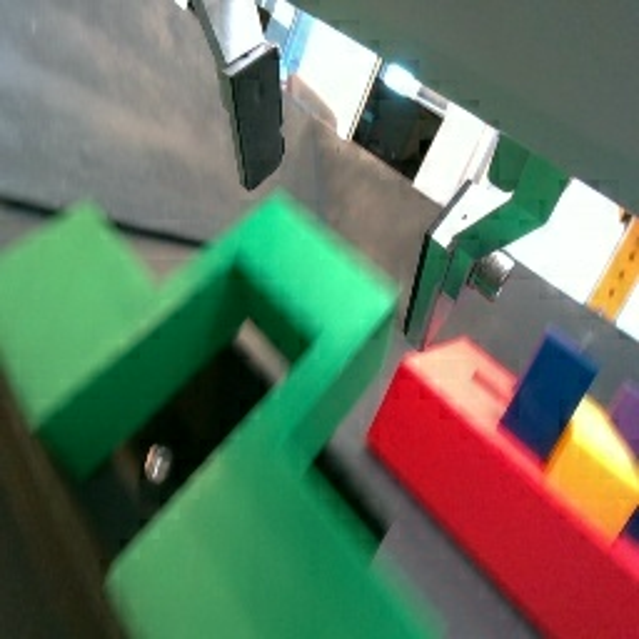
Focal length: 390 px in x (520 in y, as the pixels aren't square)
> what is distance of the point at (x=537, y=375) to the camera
About 9.5in
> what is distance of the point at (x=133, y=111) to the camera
About 13.3in
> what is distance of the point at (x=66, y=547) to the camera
About 3.2in
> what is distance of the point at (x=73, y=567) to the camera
About 3.1in
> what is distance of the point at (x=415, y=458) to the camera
About 9.7in
